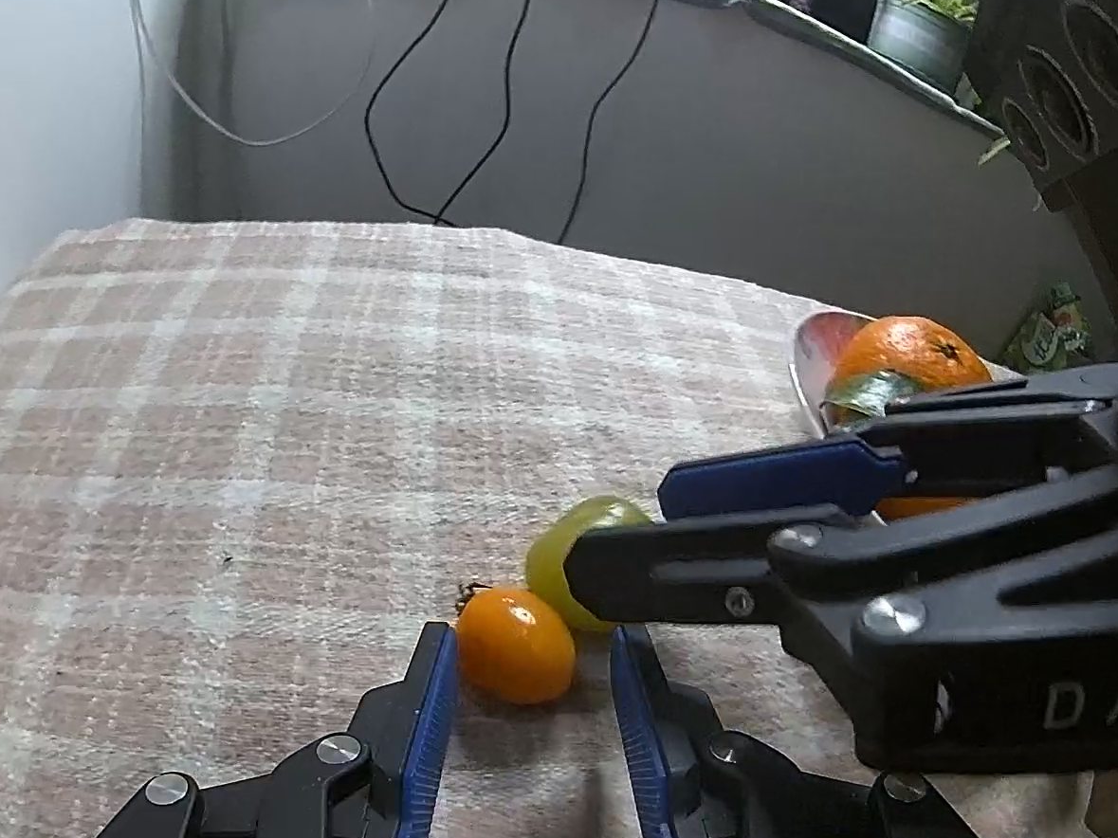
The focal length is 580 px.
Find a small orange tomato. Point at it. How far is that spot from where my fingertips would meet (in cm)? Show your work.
Where the fingertips would meet: at (534, 641), depth ≈ 13.1 cm
Small orange tomato: at (517, 652), depth ≈ 11.8 cm
Forward = object depth - fingertip depth = 11.8 - 13.1 = -1.3 cm
Right of the fingertips ≈ -0.3 cm
Down from the fingertips ≈ -0.1 cm
Straight-line distance = √(forward² + right² + down²) = √((-1.3)² + (-0.3)² + (-0.1)²) = 1.3 cm
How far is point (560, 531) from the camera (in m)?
0.137
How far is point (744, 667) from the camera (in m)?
0.146
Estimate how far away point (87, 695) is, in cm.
9.8
